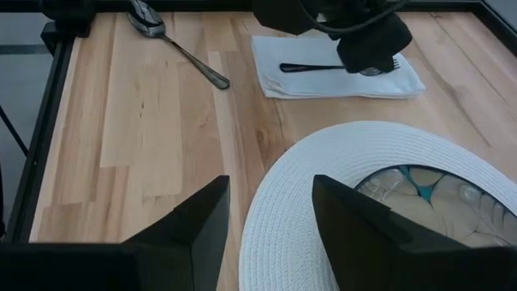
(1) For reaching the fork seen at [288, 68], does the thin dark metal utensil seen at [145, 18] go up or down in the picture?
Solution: Down
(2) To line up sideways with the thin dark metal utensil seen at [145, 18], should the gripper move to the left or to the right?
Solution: Left
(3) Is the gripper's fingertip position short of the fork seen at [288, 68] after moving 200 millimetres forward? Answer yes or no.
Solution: Yes
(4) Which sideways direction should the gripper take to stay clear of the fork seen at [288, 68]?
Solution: Left
